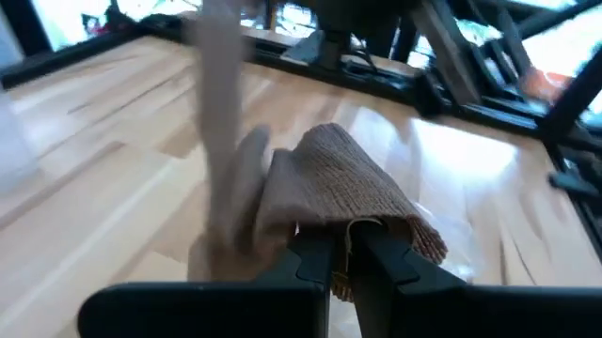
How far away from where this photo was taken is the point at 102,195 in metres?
0.29

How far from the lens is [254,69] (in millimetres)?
535

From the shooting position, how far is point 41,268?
0.23 m

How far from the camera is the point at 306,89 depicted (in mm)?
504

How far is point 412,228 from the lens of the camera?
95 millimetres

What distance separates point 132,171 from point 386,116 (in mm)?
355

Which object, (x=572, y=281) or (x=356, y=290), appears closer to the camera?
(x=356, y=290)

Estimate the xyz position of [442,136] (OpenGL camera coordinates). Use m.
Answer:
(0.206, 0.053, -0.449)

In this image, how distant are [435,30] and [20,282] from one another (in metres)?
0.33

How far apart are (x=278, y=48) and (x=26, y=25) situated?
1408 millimetres

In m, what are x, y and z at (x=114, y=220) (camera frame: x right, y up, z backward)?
(-0.171, -0.043, -0.271)

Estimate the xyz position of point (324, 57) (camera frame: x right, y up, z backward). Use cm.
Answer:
(3.7, 19.7, -52.0)

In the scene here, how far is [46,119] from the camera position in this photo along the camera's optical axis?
1.190ft

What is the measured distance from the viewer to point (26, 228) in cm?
25.4

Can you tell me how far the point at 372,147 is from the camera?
40.7 centimetres

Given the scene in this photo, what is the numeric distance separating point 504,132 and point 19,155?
627 millimetres

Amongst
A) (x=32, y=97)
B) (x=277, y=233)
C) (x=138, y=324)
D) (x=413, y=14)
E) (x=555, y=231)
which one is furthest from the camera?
(x=32, y=97)

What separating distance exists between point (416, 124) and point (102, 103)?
44.6cm

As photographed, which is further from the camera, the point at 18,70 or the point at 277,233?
the point at 18,70

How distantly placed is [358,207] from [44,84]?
1.712ft

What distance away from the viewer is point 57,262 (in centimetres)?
23.6

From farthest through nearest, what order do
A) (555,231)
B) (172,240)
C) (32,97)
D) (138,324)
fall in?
(32,97)
(555,231)
(172,240)
(138,324)

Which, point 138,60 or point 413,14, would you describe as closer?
point 413,14
